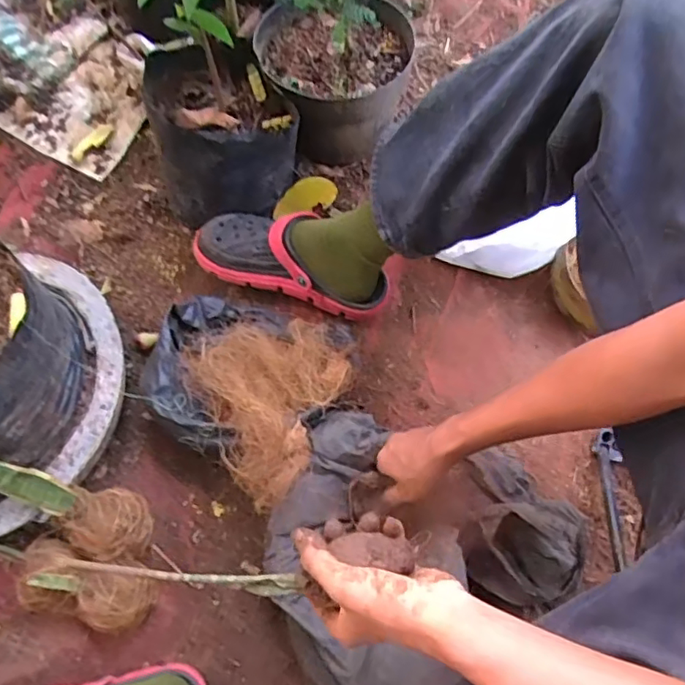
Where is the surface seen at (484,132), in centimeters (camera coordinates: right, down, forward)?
(13.5, -19.9, 54.9)

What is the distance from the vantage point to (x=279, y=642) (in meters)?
0.689

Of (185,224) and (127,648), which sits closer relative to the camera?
(127,648)

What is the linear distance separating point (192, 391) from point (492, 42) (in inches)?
29.39

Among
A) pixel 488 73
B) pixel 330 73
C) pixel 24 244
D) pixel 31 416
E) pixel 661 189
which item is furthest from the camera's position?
pixel 24 244

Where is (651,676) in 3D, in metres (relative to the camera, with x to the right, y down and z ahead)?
(0.186, 0.201, 0.345)

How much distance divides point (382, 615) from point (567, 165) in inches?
15.67

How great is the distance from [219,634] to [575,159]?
0.638 m

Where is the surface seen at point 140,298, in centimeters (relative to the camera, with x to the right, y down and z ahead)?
(-28.3, -6.3, 84.0)

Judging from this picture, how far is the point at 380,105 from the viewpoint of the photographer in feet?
2.495

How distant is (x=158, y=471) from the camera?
0.745 m

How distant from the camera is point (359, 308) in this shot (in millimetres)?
757

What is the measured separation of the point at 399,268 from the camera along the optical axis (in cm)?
79.7

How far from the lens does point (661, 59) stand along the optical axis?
420 mm

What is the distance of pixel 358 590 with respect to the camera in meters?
0.403

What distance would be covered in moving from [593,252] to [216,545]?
1.780ft

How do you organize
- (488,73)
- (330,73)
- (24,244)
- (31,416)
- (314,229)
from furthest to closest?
(24,244) → (330,73) → (314,229) → (31,416) → (488,73)

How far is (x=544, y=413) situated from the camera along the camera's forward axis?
46.1cm

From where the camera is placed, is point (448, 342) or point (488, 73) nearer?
point (488, 73)

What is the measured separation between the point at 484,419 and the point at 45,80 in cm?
94.7

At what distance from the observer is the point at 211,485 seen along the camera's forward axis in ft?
2.432

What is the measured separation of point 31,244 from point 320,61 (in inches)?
19.62

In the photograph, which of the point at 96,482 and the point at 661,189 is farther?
the point at 96,482
